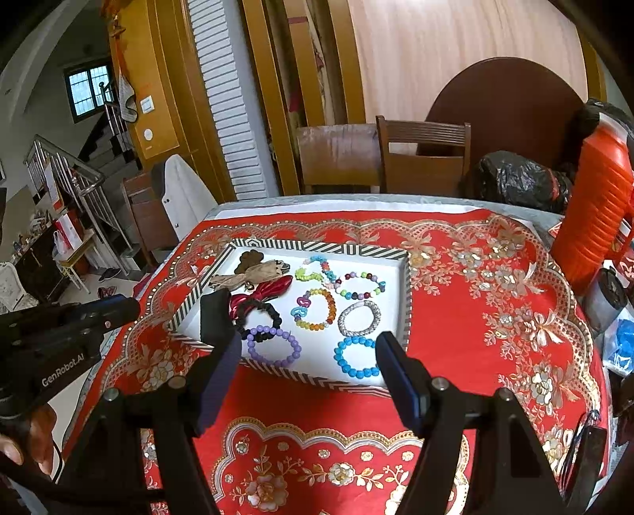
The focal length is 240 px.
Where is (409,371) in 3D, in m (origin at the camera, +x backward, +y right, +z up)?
(-0.081, 0.039, -0.038)

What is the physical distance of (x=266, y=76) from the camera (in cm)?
78.0

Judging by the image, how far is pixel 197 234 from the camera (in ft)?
1.937

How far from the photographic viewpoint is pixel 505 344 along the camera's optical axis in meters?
0.244

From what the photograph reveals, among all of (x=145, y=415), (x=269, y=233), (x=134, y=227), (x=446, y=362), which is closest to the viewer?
(x=145, y=415)

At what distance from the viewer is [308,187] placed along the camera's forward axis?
1059mm

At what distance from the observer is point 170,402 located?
62 mm

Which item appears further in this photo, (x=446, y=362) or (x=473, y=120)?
(x=473, y=120)

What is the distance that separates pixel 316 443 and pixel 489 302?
0.323 meters

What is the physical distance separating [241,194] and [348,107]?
2.336 ft

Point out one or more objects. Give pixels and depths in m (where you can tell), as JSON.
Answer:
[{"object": "blue bead bracelet", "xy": [354, 356]}, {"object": "silver bracelet", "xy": [359, 318]}, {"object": "red flowered cloth", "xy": [475, 277], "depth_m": 0.343}, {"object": "amber bead bracelet", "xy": [317, 309]}]

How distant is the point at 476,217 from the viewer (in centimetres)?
45.5

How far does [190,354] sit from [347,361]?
9.01 inches

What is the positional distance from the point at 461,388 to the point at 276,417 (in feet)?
0.731

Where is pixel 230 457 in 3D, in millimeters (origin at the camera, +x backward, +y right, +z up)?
(-206, -86, -213)

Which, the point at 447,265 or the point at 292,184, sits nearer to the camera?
the point at 447,265

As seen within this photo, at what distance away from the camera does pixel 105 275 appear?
2.013 meters

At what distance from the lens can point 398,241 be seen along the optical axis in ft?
1.462
